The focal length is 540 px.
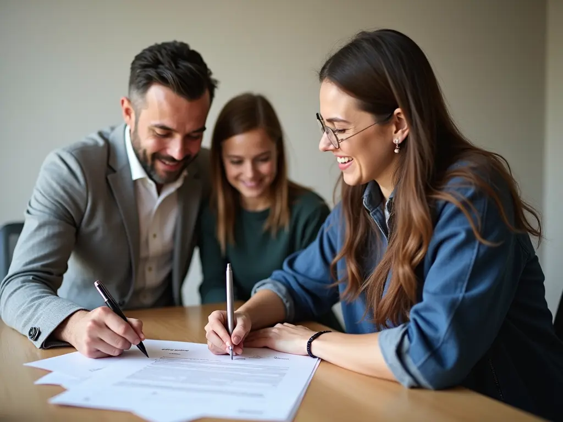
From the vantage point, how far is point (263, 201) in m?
2.15

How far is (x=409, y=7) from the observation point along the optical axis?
131 inches

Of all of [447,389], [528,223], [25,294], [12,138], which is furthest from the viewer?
[12,138]

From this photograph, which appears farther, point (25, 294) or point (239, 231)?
point (239, 231)

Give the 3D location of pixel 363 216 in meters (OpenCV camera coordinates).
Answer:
(0.22, 0.02, 1.47)

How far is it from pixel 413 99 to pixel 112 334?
2.79 ft

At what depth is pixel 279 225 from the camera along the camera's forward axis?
2082 mm

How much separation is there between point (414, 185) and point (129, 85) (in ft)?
3.86

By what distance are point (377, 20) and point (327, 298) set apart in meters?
2.22

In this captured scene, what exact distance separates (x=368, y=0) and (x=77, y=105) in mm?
1779

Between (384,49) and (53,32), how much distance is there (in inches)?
77.7

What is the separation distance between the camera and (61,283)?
65.8 inches

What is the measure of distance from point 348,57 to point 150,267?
110cm

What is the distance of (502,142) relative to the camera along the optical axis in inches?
142

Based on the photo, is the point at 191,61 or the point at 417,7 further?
the point at 417,7

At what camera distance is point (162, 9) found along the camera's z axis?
9.20 feet

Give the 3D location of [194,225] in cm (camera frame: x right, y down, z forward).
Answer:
(-33, 5, 207)

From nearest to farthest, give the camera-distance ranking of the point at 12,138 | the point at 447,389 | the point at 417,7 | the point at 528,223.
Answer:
the point at 447,389 < the point at 528,223 < the point at 12,138 < the point at 417,7

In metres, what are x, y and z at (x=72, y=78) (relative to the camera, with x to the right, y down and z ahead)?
(-1.02, -0.65, 2.66)

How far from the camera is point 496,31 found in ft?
11.6

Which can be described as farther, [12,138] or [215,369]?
[12,138]

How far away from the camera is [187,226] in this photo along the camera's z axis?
2025 millimetres

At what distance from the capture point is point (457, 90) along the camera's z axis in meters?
3.50
